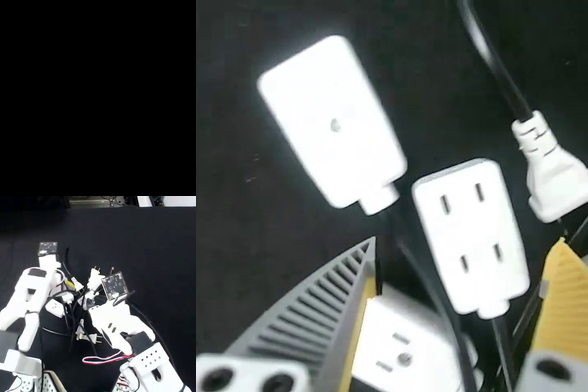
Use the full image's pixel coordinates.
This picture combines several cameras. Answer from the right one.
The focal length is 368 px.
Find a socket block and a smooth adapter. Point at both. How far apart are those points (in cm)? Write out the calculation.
Socket block: at (473, 237), depth ≈ 11.4 cm
Smooth adapter: at (330, 123), depth ≈ 10.8 cm
Gap in the image plane ≈ 5.5 cm
Depth gap = 11.4 − 10.8 = 0.6 cm
Total distance = √(gap in the image plane² + depth gap²) = √(5.5² + 0.6²) = 5.5 cm
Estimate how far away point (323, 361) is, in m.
0.08
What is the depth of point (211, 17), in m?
0.11
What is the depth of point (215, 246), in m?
0.13
